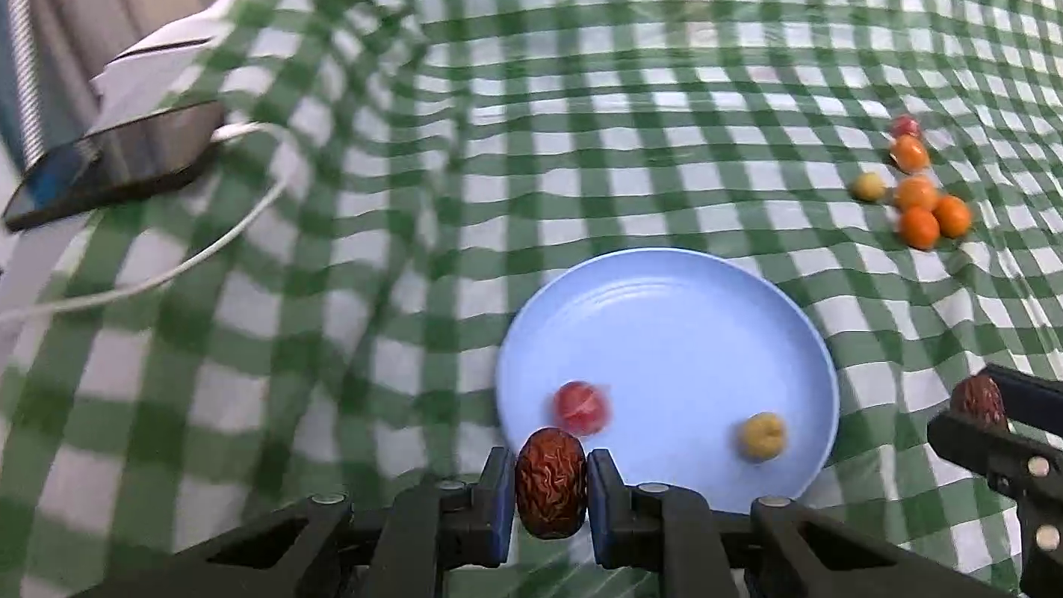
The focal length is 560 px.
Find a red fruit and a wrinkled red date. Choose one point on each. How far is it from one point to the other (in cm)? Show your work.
Red fruit: pixel (579, 406), depth ≈ 29.8 cm
Wrinkled red date: pixel (550, 466), depth ≈ 13.5 cm
Gap in the image plane ≈ 1.7 cm
Depth gap = 29.8 − 13.5 = 16.3 cm
Total distance = √(gap in the image plane² + depth gap²) = √(1.7² + 16.3²) = 16.4 cm
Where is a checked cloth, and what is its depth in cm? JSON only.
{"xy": [525, 54], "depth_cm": 56.8}
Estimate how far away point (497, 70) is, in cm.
56.7
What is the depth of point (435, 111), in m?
0.490
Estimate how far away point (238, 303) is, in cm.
24.5
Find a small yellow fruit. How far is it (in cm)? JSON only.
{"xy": [869, 186], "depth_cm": 42.5}
